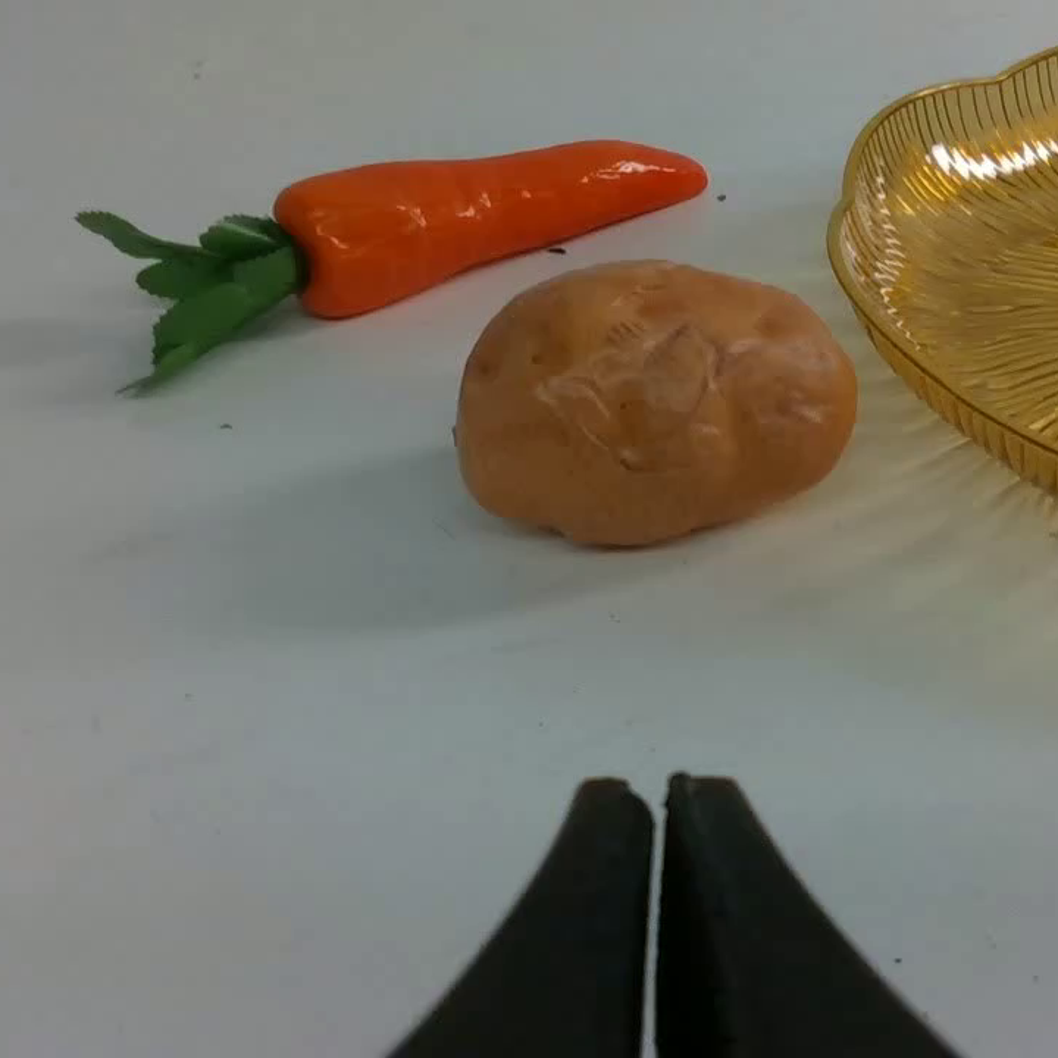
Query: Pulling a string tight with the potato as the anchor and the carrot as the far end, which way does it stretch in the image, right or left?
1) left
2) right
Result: 1) left
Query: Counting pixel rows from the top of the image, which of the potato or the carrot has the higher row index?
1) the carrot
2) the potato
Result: 2) the potato
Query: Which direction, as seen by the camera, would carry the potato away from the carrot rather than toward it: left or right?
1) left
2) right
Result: 2) right
